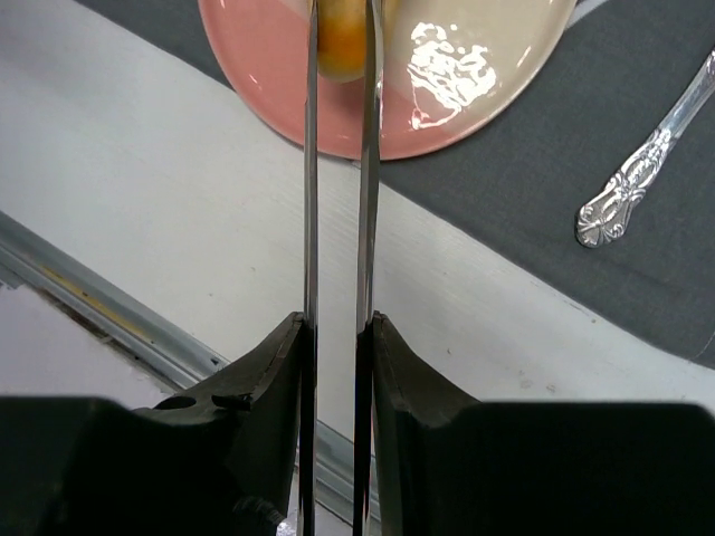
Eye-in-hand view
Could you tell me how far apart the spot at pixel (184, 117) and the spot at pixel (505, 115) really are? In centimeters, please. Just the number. 19.9
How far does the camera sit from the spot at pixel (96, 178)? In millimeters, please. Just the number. 306
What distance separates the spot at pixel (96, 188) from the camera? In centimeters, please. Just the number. 30.8
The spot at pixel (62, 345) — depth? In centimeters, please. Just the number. 34.1
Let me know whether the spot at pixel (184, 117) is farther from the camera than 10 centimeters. Yes.
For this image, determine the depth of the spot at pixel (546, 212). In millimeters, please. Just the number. 244
